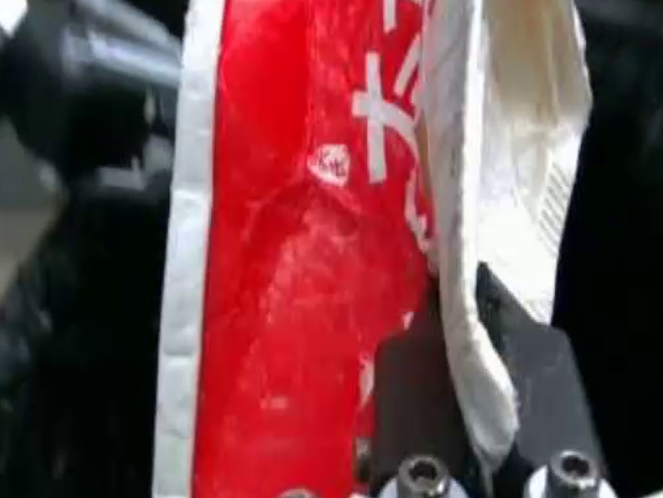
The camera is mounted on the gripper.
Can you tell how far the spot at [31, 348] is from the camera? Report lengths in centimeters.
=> 24.7
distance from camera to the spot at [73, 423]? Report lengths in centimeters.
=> 26.1
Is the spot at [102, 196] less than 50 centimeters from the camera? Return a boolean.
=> true
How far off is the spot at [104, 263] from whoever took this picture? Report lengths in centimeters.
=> 25.8
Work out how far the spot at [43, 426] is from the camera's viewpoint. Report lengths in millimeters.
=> 252
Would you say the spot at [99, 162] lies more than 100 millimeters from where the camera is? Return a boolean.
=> true
